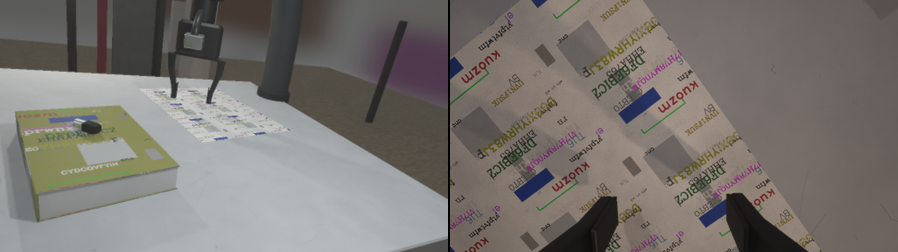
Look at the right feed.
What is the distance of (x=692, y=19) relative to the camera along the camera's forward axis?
0.412ft

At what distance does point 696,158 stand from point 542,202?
0.108 m

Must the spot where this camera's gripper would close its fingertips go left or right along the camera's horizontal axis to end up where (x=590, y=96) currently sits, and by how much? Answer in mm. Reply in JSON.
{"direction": "left", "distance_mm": 52}

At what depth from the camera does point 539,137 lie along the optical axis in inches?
5.21

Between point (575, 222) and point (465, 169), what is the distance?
8.0cm

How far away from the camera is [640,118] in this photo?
5.17 inches

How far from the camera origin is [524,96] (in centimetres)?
13.0

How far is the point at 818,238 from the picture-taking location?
141 millimetres

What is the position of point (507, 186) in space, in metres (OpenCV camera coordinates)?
(-0.112, 0.040, 0.136)

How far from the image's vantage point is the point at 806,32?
0.416 feet

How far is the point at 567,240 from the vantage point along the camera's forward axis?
0.080m

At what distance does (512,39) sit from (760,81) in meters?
0.158

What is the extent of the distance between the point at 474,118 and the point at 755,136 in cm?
18.3

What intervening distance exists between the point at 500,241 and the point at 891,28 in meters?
0.292

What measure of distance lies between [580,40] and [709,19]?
8.2cm

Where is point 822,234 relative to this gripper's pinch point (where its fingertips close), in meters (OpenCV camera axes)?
(0.104, 0.027, 0.022)

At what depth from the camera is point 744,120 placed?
0.433 ft

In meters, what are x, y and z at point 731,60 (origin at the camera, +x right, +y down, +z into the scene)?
(0.037, -0.042, 0.128)

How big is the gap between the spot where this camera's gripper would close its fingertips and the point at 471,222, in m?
0.139

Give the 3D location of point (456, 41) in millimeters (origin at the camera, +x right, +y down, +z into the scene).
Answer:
(-135, -53, 126)

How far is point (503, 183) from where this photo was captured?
13.5 cm

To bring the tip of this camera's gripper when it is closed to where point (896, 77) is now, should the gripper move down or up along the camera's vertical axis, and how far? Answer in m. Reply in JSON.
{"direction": "up", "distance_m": 0.079}
